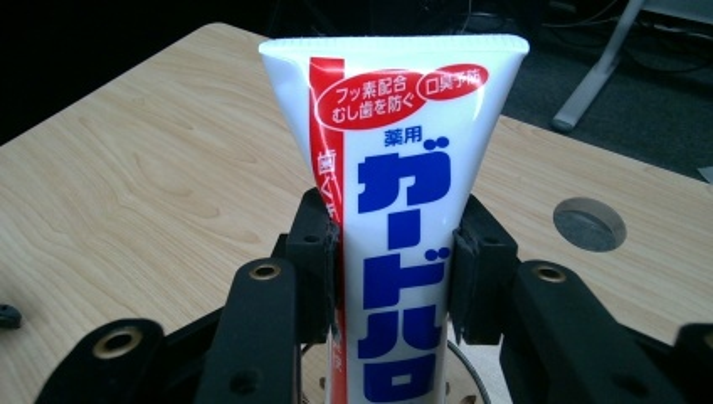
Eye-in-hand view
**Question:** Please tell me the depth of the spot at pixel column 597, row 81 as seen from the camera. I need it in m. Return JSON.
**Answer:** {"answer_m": 1.273}

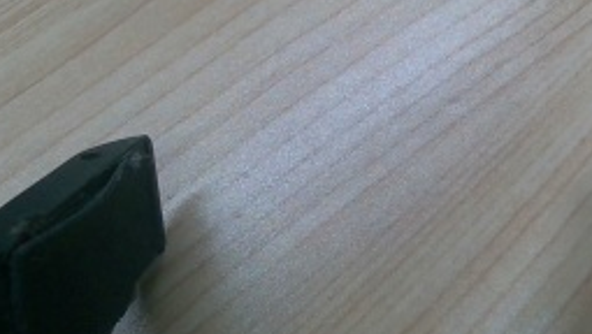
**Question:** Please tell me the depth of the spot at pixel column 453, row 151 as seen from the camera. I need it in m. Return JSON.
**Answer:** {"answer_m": 0.109}

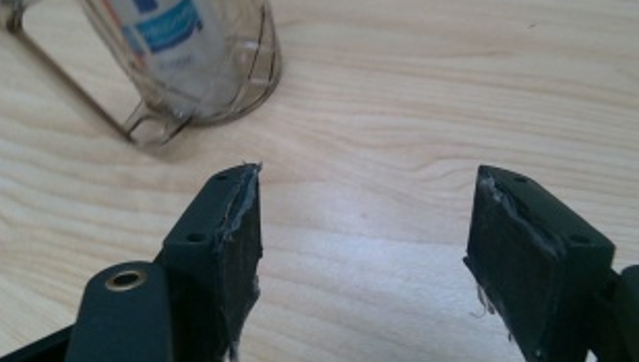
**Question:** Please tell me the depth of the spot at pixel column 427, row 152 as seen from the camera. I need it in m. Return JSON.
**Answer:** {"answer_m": 0.182}

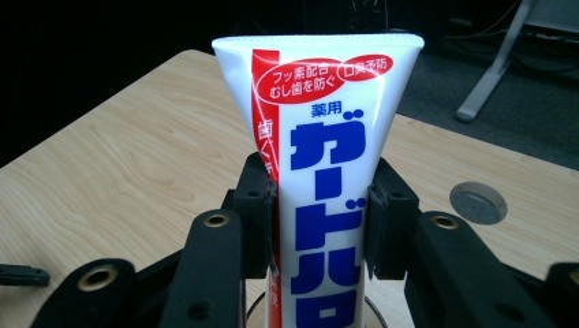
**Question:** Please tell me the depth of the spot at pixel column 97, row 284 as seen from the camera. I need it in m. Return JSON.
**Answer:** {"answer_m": 0.057}

